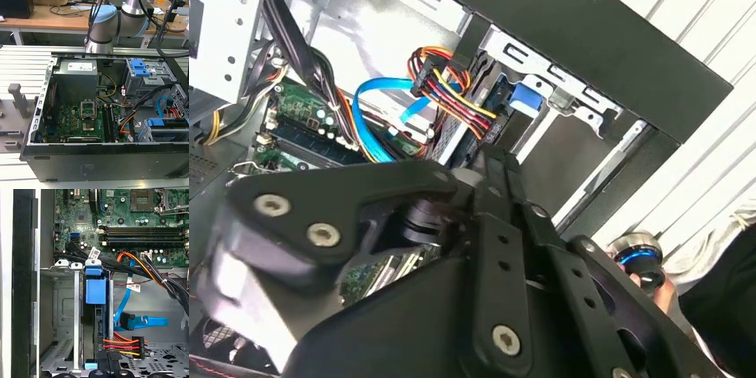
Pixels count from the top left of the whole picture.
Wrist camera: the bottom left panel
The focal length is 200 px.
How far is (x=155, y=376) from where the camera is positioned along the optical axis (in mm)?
113

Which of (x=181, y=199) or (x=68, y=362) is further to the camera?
(x=181, y=199)

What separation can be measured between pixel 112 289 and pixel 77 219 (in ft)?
0.623

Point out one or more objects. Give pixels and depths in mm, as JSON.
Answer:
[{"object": "disk", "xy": [96, 293], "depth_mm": 211}]

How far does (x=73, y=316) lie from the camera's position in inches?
14.46

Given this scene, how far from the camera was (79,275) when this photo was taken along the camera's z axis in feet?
0.720

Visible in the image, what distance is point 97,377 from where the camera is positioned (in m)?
0.111

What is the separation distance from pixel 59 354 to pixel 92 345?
0.075 m

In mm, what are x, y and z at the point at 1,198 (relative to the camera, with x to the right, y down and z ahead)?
(-182, -167, 382)

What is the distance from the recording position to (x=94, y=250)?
0.920 feet

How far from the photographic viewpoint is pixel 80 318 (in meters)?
0.218

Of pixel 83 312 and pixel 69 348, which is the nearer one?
pixel 83 312

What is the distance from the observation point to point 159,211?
349 mm

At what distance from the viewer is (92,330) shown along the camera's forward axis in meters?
0.216

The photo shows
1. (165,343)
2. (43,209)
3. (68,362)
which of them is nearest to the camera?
(68,362)

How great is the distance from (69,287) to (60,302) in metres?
0.034

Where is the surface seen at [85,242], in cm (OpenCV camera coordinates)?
(-1.6, -7.3, 35.4)

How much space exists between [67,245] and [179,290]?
184 mm
